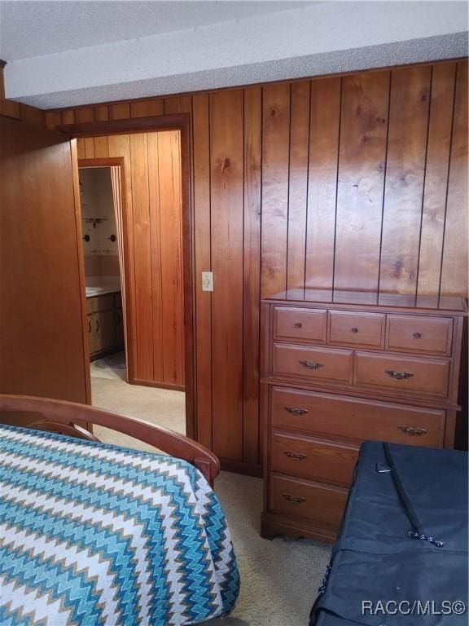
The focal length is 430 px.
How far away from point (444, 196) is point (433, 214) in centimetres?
9

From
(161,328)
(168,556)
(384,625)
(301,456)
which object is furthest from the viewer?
(161,328)

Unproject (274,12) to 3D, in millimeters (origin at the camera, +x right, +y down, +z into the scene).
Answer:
(181, -1346, 1916)

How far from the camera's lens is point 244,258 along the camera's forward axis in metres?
2.55

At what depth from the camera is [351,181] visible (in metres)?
2.26

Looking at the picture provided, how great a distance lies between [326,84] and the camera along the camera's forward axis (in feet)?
7.31

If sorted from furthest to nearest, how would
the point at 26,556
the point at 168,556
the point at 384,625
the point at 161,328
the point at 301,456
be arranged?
the point at 161,328 → the point at 301,456 → the point at 168,556 → the point at 26,556 → the point at 384,625

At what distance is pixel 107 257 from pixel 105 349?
1.30 metres

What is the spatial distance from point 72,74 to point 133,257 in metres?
1.96

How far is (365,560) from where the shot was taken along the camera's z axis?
0.83m

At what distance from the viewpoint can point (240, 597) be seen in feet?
5.86

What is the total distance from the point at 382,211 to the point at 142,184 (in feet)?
8.12

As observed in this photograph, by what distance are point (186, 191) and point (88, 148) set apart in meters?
1.90

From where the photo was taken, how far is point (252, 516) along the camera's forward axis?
91.7 inches

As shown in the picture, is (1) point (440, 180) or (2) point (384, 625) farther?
(1) point (440, 180)

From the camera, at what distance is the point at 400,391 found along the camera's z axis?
5.94 ft

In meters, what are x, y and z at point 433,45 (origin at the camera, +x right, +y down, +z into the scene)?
(0.85, -1.14, 1.82)

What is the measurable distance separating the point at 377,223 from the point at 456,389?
94cm

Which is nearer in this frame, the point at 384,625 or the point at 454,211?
the point at 384,625

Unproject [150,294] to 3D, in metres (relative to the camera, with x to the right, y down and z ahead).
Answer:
(-0.82, -0.18, 4.15)

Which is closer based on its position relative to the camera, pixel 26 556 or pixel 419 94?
pixel 26 556

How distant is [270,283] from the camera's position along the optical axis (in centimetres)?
251

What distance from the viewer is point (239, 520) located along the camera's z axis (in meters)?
2.30
